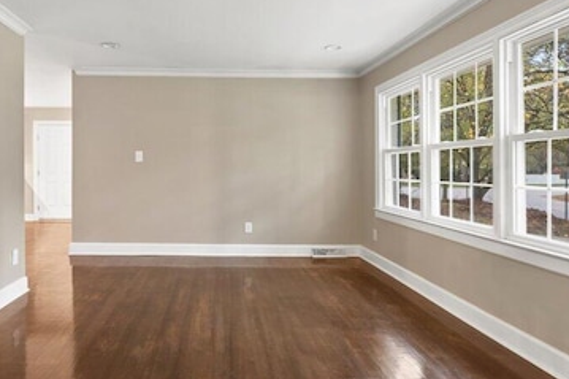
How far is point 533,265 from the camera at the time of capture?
2.87 m

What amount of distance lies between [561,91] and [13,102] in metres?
4.06

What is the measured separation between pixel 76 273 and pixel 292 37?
134 inches

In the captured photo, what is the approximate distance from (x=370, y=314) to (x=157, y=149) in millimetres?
3329

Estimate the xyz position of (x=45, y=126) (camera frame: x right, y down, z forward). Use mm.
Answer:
(-5108, -1356, 8134)

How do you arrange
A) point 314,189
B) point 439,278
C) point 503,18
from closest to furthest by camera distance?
point 503,18
point 439,278
point 314,189

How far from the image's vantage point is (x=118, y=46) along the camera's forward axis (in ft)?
13.7

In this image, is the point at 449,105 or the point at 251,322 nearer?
the point at 251,322

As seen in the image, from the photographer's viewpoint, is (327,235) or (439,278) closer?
(439,278)

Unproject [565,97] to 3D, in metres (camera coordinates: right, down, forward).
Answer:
(1.59, -0.54, 2.73)

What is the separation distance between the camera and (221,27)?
374 centimetres

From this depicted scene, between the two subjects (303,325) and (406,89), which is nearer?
(303,325)

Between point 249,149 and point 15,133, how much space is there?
291 cm

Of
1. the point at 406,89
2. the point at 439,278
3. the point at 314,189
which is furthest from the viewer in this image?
the point at 314,189

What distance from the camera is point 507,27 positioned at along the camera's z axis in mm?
3010

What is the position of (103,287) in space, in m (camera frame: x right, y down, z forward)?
(-1.80, 0.97, 3.92)

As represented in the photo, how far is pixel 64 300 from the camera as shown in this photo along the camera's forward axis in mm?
3486

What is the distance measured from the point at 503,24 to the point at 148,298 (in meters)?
3.45

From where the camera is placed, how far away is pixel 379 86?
5.17 meters

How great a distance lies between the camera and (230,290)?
4014 millimetres

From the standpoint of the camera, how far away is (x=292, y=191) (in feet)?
18.7

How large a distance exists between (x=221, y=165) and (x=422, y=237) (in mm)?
2584

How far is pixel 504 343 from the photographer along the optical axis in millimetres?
3068
